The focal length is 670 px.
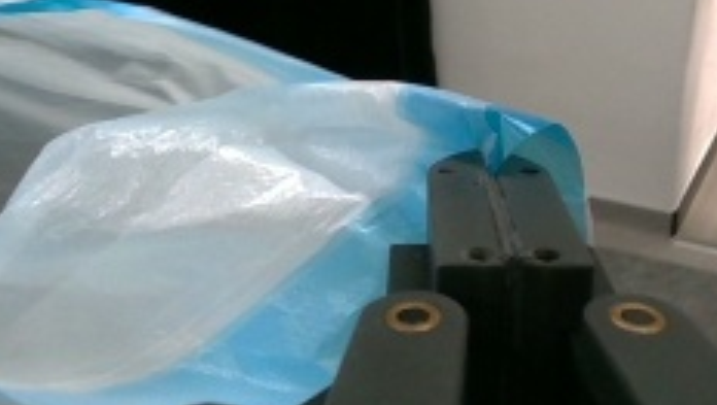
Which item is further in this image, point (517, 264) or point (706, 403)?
point (517, 264)

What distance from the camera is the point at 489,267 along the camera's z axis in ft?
0.257

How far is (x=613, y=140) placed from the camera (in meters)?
1.772

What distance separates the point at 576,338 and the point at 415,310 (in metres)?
0.018

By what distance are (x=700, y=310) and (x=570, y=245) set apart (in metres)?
1.620

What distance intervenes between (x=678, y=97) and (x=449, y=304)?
1.778m

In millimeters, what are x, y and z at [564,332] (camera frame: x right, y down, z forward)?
(24, 15, 79)

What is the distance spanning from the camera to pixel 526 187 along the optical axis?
104 mm

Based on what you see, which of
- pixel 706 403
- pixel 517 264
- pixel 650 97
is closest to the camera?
pixel 706 403

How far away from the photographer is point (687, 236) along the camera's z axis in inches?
69.01

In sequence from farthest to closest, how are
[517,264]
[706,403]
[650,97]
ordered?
[650,97] > [517,264] > [706,403]

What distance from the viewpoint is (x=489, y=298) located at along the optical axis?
0.079 metres

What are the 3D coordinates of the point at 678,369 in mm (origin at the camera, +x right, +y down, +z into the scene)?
(30, 16, 61)

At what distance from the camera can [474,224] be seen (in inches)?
3.50

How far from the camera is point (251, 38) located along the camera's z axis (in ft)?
5.256

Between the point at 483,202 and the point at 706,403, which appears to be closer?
the point at 706,403

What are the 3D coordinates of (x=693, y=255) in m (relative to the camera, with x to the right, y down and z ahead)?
(0.878, 0.139, 1.688)

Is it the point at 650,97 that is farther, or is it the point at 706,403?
the point at 650,97

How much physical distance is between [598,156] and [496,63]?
0.386 meters

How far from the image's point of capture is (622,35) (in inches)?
64.16

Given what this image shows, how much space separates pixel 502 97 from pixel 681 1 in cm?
54.4

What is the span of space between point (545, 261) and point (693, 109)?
1914mm

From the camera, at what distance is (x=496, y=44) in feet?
5.974
